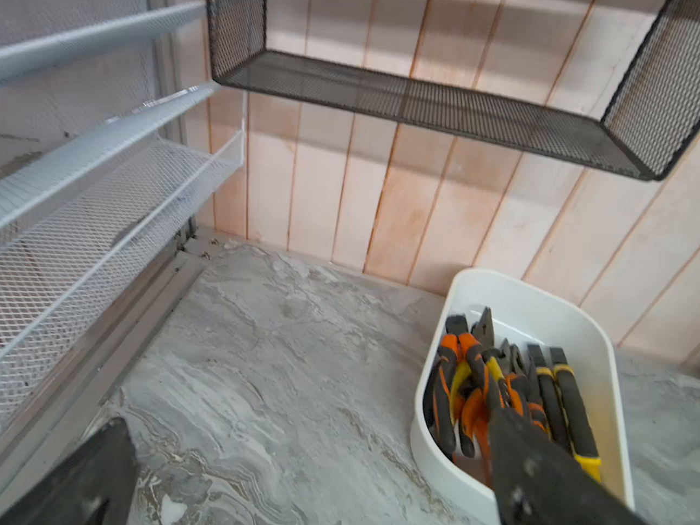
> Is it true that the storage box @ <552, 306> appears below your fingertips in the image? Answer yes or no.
No
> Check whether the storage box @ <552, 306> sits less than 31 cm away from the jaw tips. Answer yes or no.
No
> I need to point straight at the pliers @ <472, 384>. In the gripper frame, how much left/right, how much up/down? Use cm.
right 15.3, down 20.1
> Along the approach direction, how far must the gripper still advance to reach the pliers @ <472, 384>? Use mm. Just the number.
183
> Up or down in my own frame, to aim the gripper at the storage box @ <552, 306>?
down
